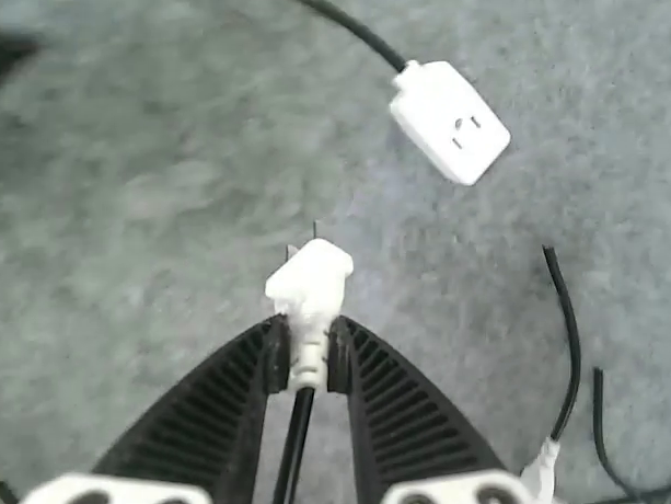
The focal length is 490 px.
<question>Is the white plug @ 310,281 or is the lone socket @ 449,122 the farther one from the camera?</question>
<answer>lone socket</answer>
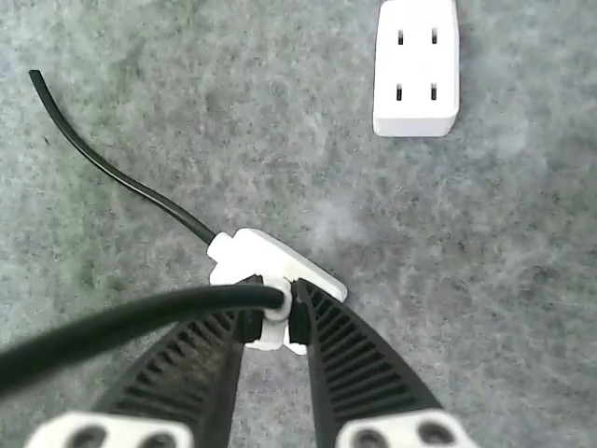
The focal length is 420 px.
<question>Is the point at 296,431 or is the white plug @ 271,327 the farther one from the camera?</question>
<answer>point at 296,431</answer>
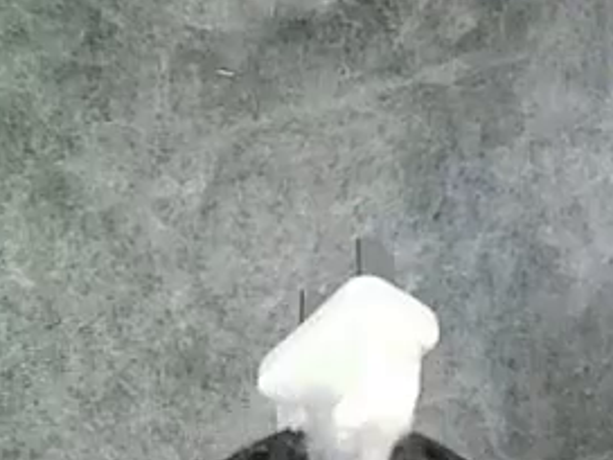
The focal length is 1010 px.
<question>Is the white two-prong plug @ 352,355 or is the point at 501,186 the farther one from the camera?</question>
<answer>point at 501,186</answer>
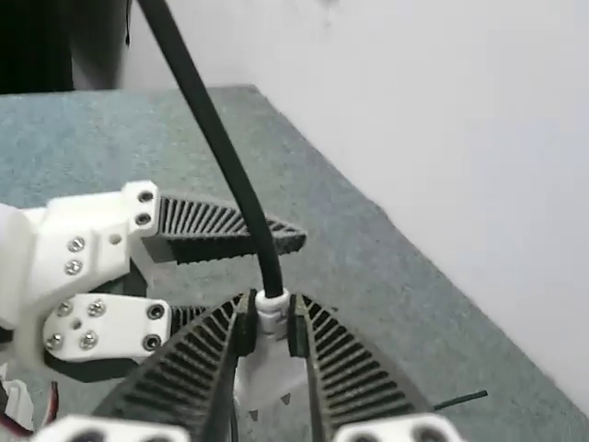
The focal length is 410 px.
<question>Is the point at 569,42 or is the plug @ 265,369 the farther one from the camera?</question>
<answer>point at 569,42</answer>
